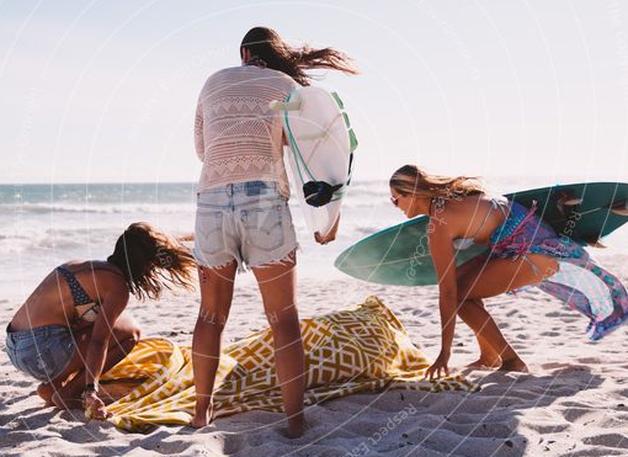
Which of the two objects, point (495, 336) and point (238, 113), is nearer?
point (238, 113)

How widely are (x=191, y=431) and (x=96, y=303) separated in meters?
0.95

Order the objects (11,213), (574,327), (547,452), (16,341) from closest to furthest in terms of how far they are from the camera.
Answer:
(547,452) → (16,341) → (574,327) → (11,213)

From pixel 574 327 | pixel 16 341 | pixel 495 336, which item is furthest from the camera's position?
pixel 574 327

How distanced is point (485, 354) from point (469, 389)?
67cm

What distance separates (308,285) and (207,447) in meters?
6.91

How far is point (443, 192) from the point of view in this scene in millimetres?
4669

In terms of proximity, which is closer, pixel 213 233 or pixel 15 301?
pixel 213 233

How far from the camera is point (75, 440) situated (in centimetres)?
366

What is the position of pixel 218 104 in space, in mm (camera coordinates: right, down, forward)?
(-479, -624, 3613)

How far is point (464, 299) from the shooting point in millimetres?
4776

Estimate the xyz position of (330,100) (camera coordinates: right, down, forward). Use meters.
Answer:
(0.08, -0.64, 3.62)

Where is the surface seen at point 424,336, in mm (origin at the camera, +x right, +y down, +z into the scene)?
(930, 918, 6213)

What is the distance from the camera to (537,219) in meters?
5.13

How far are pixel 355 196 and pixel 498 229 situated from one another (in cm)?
2269

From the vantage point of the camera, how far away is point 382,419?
153 inches

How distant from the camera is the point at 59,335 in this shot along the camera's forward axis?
13.3 feet

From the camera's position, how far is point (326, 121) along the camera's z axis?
3.60 meters

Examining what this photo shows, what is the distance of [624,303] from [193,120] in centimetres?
311

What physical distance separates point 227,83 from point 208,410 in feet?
5.67

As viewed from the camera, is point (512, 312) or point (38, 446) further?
point (512, 312)

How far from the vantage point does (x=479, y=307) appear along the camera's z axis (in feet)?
15.7

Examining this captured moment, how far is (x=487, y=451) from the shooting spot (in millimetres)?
3436
